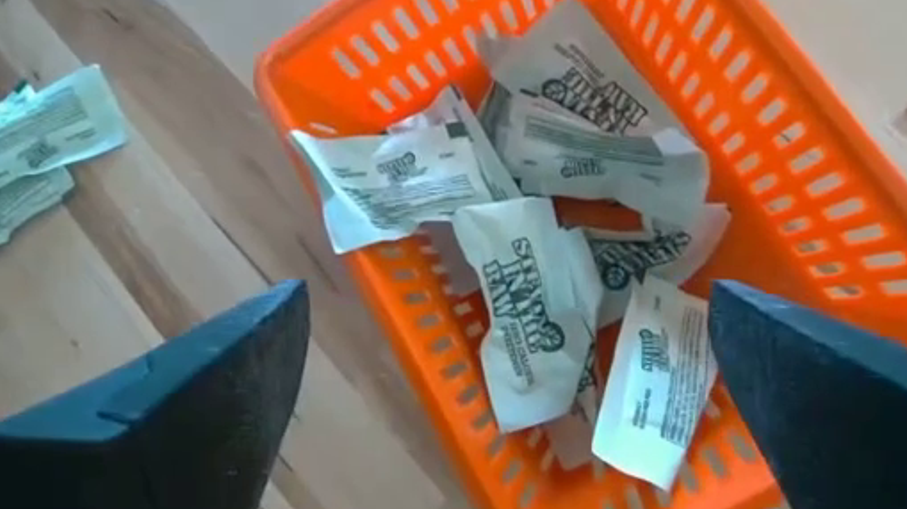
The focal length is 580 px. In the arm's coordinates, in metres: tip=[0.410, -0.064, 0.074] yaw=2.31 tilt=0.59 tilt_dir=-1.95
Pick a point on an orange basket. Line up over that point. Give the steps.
Orange basket: at (838, 242)
Going straight down, the gripper lands at: (552, 301)
Gap right in the image ≈ 0.072 m
Gap up in the image ≈ 0.015 m
Image right, in the arm's axes = (cos(yaw), sin(yaw)) = (cos(2.31), sin(2.31)) = (-0.674, 0.739)
Image up, in the arm's axes = (-sin(yaw), cos(yaw)) = (-0.739, -0.674)
Move = gap right * image right + gap up * image up = 0.072 * (-0.674, 0.739) + 0.015 * (-0.739, -0.674) = (-0.060, 0.043) m
Target = tip + move = (0.410, -0.064) + (-0.060, 0.043) = (0.350, -0.021) m
Distance to move = sqrt((-0.060)^2 + 0.043^2) = 0.074 m
Lined up to begin with (within 0.02 m)? 0.074 >= 0.02, so no
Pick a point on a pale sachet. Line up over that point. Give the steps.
Pale sachet: at (663, 367)
Going straight down, the gripper lands at: (552, 301)
Gap right in the image ≈ 0.028 m
Gap up in the image ≈ -0.016 m
Image right, in the arm's axes = (cos(yaw), sin(yaw)) = (cos(2.31), sin(2.31)) = (-0.674, 0.739)
Image up, in the arm's axes = (-sin(yaw), cos(yaw)) = (-0.739, -0.674)
Move = gap right * image right + gap up * image up = 0.028 * (-0.674, 0.739) + (-0.016) * (-0.739, -0.674) = (-0.007, 0.031) m
Target = tip + move = (0.410, -0.064) + (-0.007, 0.031) = (0.403, -0.033) m
Distance to move = sqrt((-0.007)^2 + 0.031^2) = 0.032 m
Lined up to begin with (within 0.02 m)? 0.032 >= 0.02, so no
